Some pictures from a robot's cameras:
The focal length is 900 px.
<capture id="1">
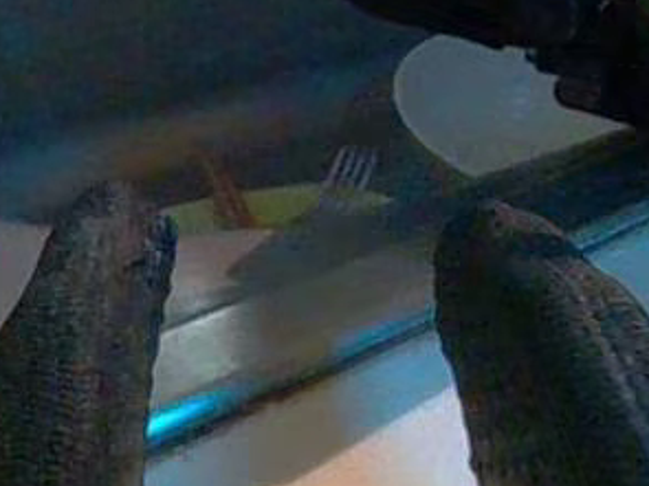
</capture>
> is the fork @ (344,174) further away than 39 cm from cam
yes
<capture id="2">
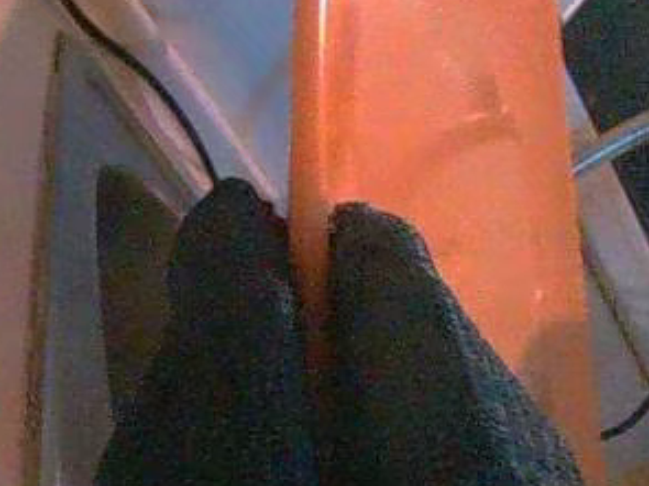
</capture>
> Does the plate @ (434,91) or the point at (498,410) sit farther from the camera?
the plate @ (434,91)
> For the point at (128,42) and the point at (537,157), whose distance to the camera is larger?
the point at (128,42)
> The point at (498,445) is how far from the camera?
6.5 cm
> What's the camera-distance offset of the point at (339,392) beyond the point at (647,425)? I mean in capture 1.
7.9 cm
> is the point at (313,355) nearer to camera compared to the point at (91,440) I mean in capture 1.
no
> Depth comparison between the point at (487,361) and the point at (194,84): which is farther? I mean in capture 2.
the point at (194,84)
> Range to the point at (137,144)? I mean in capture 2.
44.5 cm
